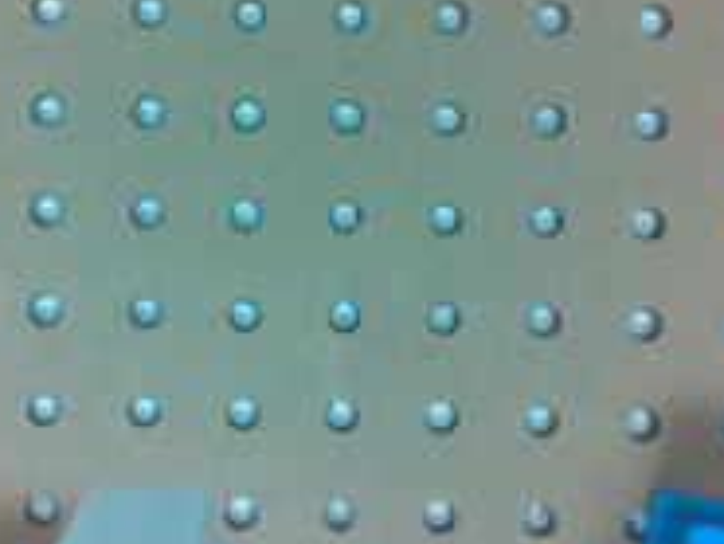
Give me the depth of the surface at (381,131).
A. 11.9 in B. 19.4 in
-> A
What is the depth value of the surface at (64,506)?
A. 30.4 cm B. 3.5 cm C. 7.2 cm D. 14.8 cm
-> A
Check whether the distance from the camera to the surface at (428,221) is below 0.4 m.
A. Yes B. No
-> A
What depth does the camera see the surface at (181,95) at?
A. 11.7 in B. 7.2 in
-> A
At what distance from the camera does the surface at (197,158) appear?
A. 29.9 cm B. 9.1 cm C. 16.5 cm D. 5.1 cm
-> A
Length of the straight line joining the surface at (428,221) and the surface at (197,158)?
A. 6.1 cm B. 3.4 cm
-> A
